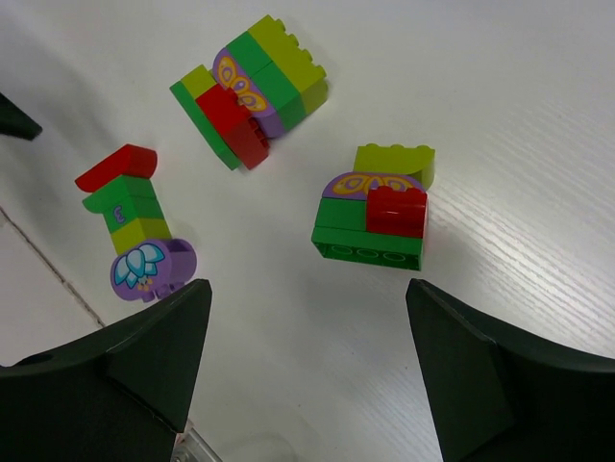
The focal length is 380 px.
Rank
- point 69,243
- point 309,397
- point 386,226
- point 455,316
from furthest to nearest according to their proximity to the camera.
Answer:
point 69,243
point 309,397
point 386,226
point 455,316

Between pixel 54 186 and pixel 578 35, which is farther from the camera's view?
pixel 54 186

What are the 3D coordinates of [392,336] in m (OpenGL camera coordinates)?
(0.053, -0.069, -0.258)

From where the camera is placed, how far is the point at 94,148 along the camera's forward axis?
13.67 inches

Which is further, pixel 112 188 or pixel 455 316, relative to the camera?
pixel 112 188

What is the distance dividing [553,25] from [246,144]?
0.674 feet

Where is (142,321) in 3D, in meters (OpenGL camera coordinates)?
(-0.046, -0.023, -0.100)

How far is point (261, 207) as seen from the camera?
29.1 cm

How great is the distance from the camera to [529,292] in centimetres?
23.1

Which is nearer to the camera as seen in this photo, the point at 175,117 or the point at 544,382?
the point at 544,382

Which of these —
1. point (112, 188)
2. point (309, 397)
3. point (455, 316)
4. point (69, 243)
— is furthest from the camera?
point (69, 243)

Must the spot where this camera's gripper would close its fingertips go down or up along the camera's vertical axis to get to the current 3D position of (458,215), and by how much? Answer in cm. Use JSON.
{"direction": "up", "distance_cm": 3.5}

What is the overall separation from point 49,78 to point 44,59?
0.021 meters

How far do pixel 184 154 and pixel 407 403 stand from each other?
0.257 meters

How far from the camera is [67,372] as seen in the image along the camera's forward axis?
0.064 metres

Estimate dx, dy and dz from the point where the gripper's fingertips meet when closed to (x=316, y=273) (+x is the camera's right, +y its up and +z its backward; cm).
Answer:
(0.4, -0.6, -12.8)

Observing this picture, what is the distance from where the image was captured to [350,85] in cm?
27.0

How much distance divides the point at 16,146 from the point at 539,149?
0.469m

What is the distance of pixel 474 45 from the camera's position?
0.797 feet

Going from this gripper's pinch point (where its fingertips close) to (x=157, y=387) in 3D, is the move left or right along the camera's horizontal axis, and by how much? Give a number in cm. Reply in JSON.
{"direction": "left", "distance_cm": 3.9}

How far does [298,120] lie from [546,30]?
0.166 meters

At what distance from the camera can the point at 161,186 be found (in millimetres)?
322

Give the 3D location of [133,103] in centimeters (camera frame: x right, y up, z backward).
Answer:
(-16.1, 11.7, -33.3)

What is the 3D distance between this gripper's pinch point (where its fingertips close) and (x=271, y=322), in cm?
14.9

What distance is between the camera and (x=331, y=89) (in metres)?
0.274

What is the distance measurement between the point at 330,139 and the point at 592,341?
20.9 cm

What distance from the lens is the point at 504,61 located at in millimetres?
237
